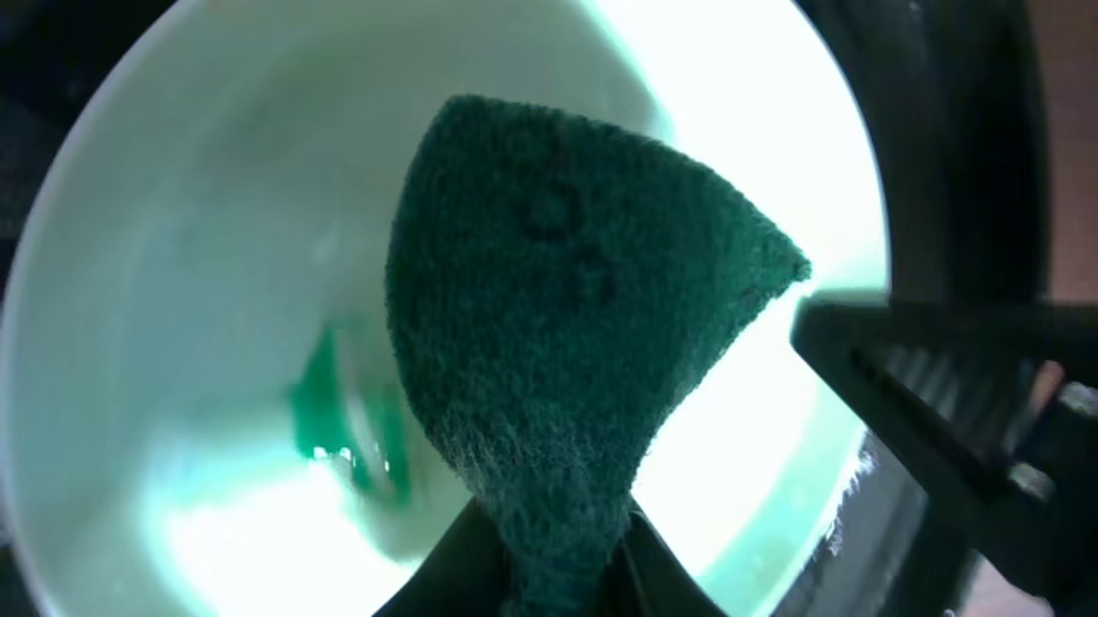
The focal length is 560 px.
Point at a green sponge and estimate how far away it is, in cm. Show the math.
Pixel: (585, 271)
Edge pixels: (445, 458), (658, 143)
Size in pixels = √((658 - 445)² + (458 - 143)²) = 380 px
Physical size ≈ 5.0 cm
Depth = focal length × physical size / size in pixels = 560 × 5.0 / 380 = 7.4 cm
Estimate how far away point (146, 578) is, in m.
0.099
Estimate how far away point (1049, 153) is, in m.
0.196
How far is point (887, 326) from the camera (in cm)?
14.6
